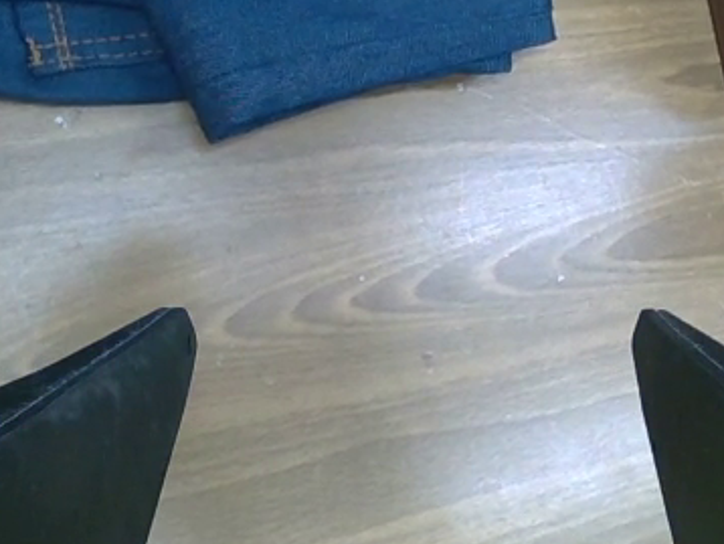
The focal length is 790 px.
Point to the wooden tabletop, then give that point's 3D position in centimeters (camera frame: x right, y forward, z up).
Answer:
(439, 241), at (3.3, 33.0, 1.3)

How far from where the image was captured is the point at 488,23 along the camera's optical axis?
0.974ft

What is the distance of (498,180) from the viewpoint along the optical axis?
1.106 ft

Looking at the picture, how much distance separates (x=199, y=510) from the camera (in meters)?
0.306

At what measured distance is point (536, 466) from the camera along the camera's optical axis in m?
0.342

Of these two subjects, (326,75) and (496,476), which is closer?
(326,75)

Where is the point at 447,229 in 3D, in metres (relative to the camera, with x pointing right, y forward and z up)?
(0.036, 0.331, 0.018)

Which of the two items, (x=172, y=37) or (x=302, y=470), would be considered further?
(x=302, y=470)

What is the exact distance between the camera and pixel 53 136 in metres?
0.292

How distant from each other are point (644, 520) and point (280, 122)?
240mm

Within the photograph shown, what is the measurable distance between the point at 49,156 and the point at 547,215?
200mm

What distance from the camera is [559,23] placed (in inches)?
13.57

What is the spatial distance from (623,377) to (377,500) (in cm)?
12.4

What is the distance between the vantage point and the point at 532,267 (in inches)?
13.44

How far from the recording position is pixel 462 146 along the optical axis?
1.091 ft

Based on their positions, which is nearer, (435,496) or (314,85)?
(314,85)

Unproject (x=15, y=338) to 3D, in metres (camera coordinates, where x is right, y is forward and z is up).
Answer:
(-0.120, 0.289, -0.023)

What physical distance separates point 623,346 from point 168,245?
0.202m
